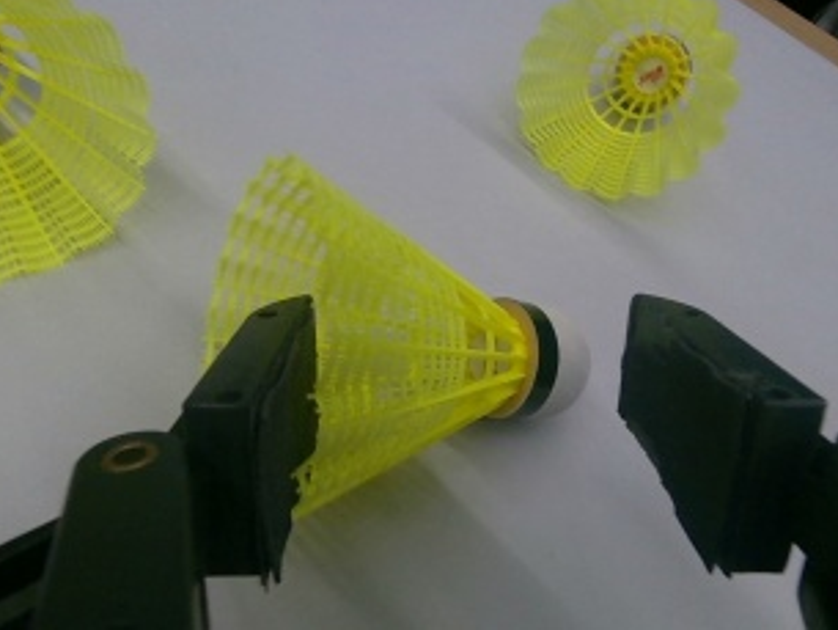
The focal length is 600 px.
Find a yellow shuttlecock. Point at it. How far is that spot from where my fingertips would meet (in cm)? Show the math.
Where the fingertips would meet: at (466, 334), depth ≈ 11.2 cm
Yellow shuttlecock: at (627, 89), depth ≈ 22.3 cm
Forward = object depth − fingertip depth = 22.3 − 11.2 = 11.1 cm
Right of the fingertips ≈ 6.9 cm
Down from the fingertips ≈ -8.5 cm
Total distance = √(forward² + right² + down²) = √(11.1² + 6.9² + (-8.5)²) = 15.6 cm
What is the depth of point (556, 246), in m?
0.182
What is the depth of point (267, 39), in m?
0.200
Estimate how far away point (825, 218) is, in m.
0.229
